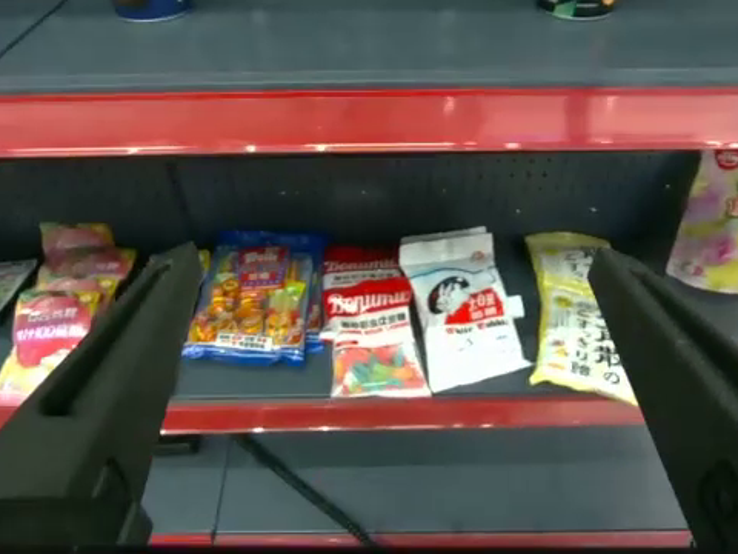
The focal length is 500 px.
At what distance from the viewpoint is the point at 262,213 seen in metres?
0.783

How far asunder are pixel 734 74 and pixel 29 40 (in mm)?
523

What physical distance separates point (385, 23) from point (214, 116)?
172 mm

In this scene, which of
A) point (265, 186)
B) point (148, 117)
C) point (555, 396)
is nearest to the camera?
point (148, 117)

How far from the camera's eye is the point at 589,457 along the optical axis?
3.195ft

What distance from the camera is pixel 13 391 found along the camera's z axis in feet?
2.072

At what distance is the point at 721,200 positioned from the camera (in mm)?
708

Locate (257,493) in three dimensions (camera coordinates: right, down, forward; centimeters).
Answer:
(-20.7, 40.5, 92.9)

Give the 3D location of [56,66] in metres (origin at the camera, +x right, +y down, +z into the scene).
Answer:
(-0.226, -0.151, 0.362)

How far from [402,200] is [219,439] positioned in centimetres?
60.1

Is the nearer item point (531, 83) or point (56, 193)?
point (531, 83)

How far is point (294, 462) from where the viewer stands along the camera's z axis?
96.0cm

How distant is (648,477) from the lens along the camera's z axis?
0.953 m

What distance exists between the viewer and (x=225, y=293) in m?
0.711

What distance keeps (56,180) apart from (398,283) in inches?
21.01

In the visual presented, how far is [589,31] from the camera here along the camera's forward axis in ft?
1.328

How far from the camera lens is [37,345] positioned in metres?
0.662

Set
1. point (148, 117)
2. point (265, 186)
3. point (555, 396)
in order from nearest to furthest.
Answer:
point (148, 117), point (555, 396), point (265, 186)

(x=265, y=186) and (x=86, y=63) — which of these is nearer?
(x=86, y=63)

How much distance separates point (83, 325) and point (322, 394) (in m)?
0.339

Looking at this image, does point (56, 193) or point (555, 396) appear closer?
point (555, 396)

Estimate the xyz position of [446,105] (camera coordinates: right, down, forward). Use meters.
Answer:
(0.053, -0.115, 0.344)

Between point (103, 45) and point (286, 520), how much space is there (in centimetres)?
80.6
